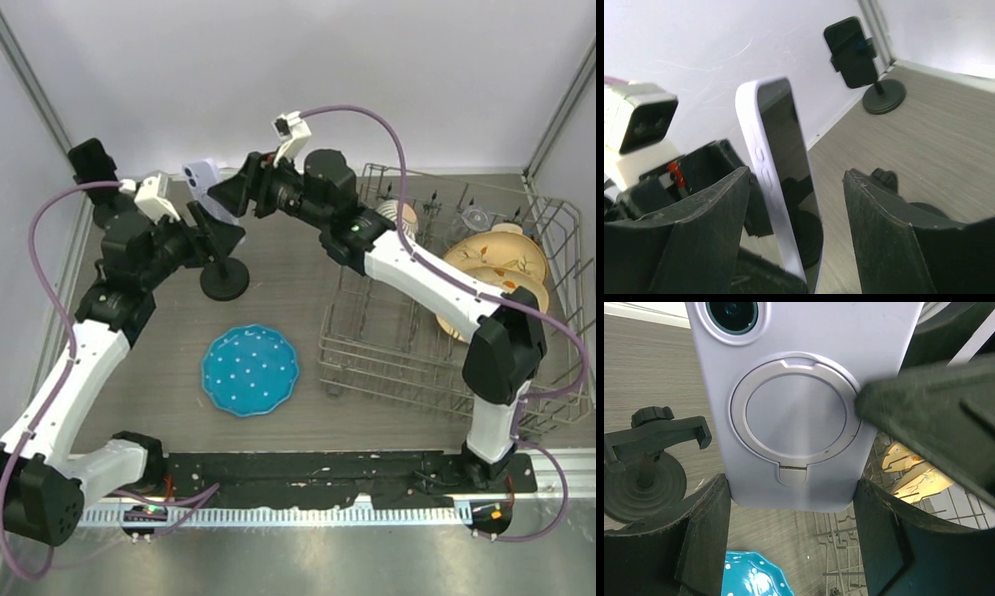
Tell me how far the end effector's fingertips are from the phone at pixel (778, 184). Answer: 1.9 cm
